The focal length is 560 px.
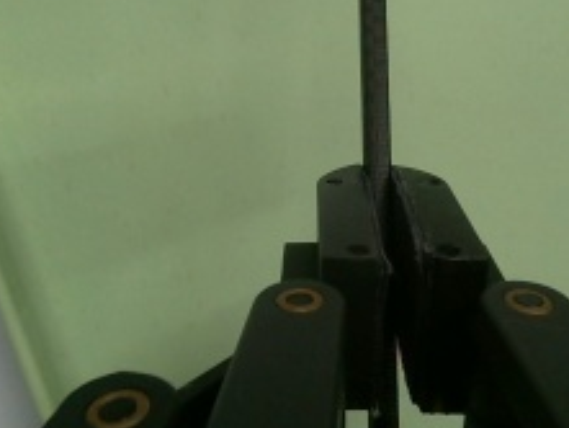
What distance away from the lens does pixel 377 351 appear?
82mm

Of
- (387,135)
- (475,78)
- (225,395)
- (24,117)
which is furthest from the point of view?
(475,78)

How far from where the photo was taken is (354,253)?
0.082 m

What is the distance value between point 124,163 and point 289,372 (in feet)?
0.310

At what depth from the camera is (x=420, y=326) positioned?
0.080 meters

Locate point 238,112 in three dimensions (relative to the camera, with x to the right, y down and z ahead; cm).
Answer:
(-1.2, -2.8, 15.5)

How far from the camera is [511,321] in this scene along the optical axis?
7.0 centimetres

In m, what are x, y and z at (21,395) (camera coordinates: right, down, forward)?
(-0.058, 0.040, 0.128)

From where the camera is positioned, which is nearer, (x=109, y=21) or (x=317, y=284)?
(x=317, y=284)

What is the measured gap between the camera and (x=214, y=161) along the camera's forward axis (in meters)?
0.150

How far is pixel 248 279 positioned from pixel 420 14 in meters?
0.107

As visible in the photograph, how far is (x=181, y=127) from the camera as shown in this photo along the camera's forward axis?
149 millimetres

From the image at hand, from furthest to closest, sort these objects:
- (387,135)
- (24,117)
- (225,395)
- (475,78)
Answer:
(475,78) > (24,117) > (387,135) > (225,395)

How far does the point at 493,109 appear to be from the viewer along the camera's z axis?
18.6cm

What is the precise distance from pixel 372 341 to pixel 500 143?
12.6 centimetres

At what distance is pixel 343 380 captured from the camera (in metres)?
0.065

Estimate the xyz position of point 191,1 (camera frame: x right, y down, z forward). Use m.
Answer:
(-0.026, -0.060, 0.157)

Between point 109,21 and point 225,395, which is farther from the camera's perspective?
point 109,21

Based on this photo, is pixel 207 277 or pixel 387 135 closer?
pixel 387 135

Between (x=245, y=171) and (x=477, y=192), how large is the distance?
0.251 feet

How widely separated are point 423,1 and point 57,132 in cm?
12.4

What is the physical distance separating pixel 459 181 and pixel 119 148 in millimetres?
102

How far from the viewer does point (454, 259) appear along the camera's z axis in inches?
3.06
